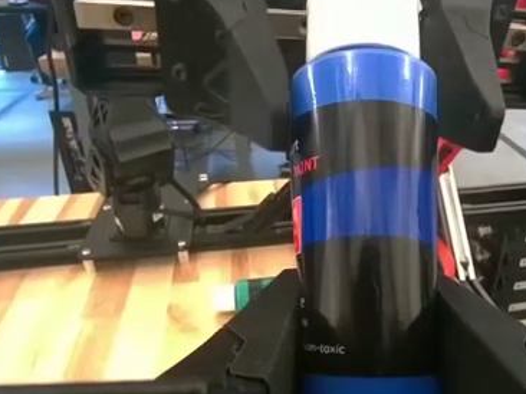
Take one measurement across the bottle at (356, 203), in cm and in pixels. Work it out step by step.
Real size ≈ 2.9 cm
Opposite edges: (291, 204), (434, 202)
Size in pixels = √((434 - 291)² + (204 - 202)²) = 143 px
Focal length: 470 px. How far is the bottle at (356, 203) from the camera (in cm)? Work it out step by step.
Depth = focal length · real size / size in pixels = 470 · 2.9 / 143 = 9.5 cm
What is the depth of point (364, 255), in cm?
8.5
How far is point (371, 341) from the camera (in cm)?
8.2
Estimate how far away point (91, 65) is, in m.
0.166
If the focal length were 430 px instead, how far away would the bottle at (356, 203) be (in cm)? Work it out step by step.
Depth = focal length · real size / size in pixels = 430 · 2.9 / 143 = 8.7 cm
